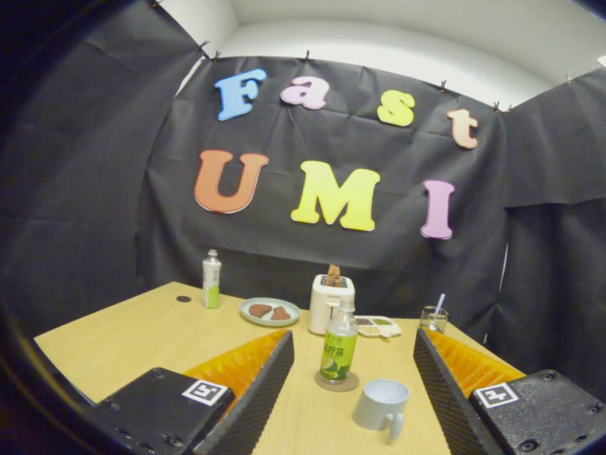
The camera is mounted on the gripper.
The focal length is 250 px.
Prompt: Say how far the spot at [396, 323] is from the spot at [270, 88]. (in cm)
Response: approximately 137.6 cm

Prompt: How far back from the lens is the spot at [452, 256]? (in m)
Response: approximately 0.970 m

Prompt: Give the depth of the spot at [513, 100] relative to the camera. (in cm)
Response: approximately 100.9 cm

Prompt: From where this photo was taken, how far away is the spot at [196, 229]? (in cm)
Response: approximately 99.0 cm

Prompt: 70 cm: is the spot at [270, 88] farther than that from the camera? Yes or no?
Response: yes

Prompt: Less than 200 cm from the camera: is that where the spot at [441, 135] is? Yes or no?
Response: yes

